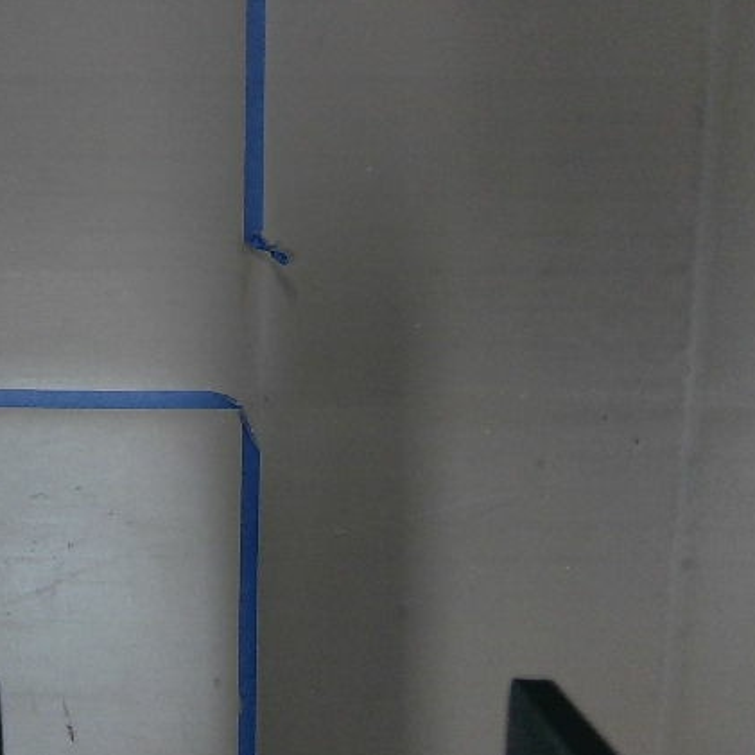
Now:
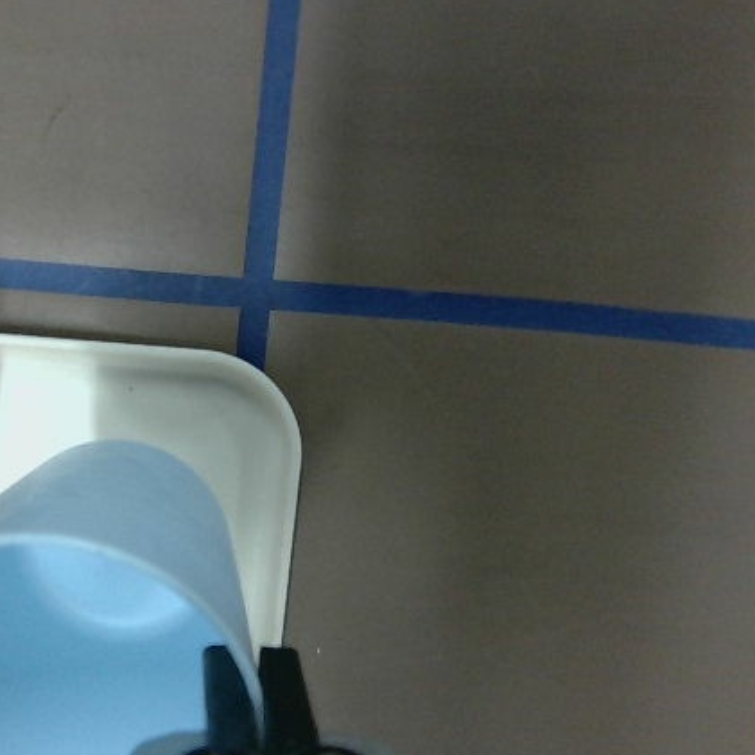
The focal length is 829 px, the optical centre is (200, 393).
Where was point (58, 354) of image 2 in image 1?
out of view
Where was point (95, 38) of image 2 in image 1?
out of view
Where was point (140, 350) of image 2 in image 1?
out of view
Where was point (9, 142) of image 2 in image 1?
out of view
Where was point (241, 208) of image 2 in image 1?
out of view
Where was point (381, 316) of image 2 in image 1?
out of view
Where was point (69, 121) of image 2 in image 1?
out of view
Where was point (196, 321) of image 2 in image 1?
out of view
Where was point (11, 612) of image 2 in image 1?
out of view
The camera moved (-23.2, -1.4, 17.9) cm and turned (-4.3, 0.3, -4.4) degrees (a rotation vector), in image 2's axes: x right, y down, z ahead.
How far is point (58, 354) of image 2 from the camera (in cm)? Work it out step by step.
Same point in image 1: out of view, so can't triangulate
Depth ≈ 27.9 cm
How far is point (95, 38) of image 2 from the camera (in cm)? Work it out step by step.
Same point in image 1: out of view, so can't triangulate
Depth ≈ 26.2 cm
